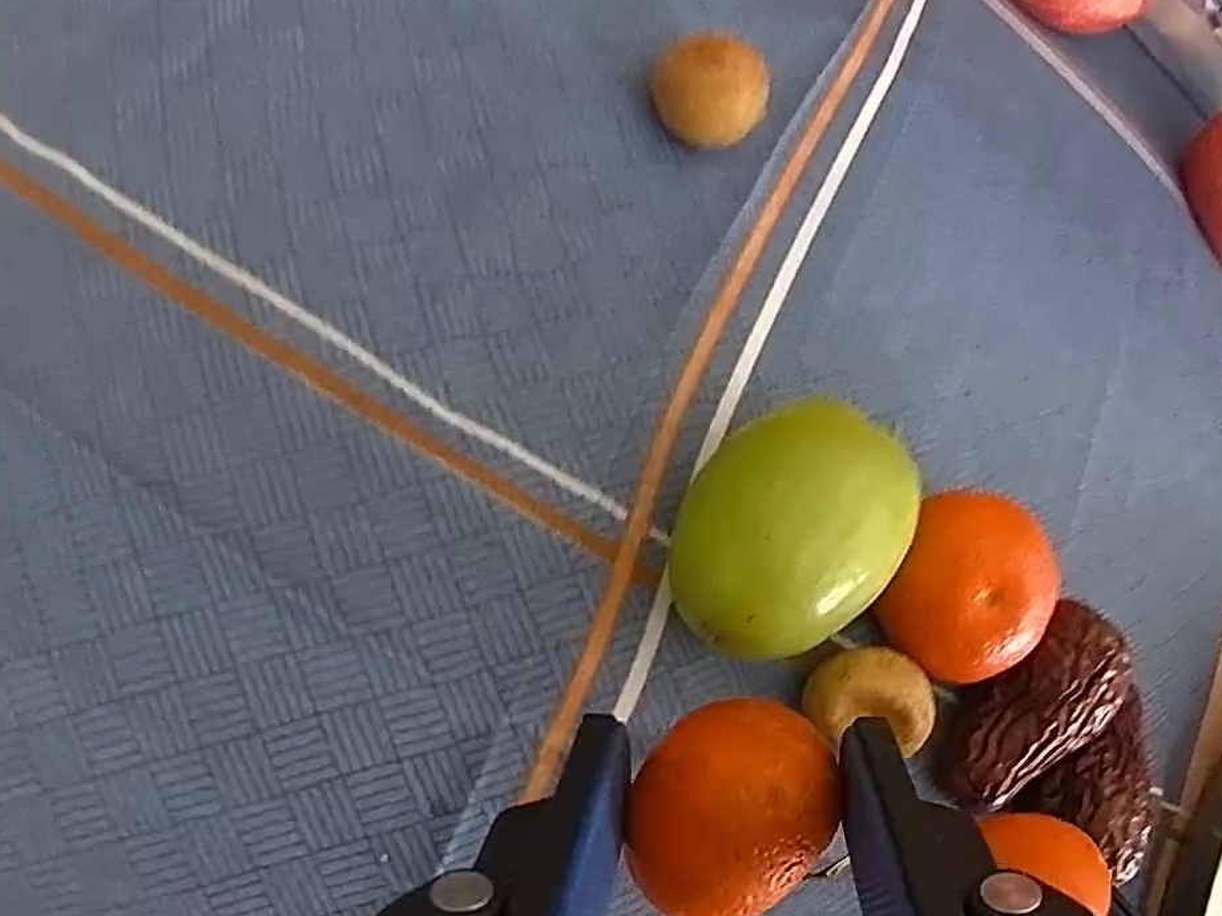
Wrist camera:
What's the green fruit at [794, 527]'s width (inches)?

1.9 inches

